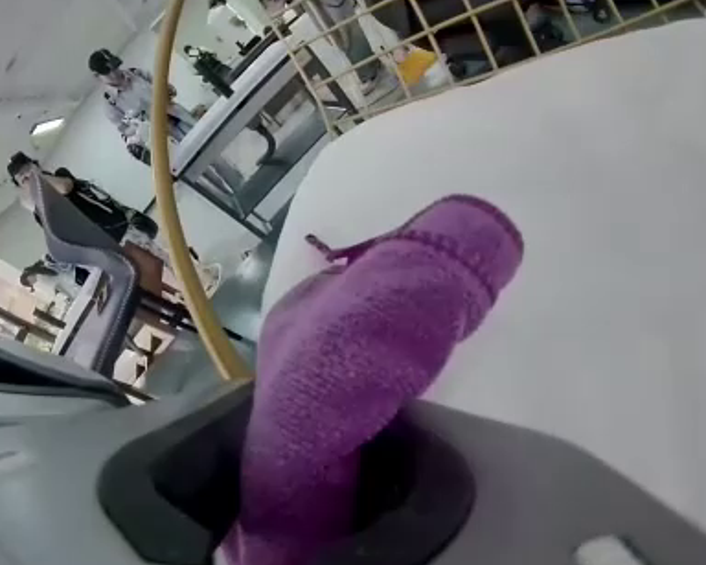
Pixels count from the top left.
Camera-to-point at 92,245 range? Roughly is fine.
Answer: As far as I can tell, the point at 92,245 is 19in from the camera.
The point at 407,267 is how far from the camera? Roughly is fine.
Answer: The distance from the camera to the point at 407,267 is 3in.
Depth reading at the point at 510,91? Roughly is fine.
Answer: The photo places the point at 510,91 at a depth of 6in.
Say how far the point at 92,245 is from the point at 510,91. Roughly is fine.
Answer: distance from the point at 92,245 to the point at 510,91 is roughly 31in
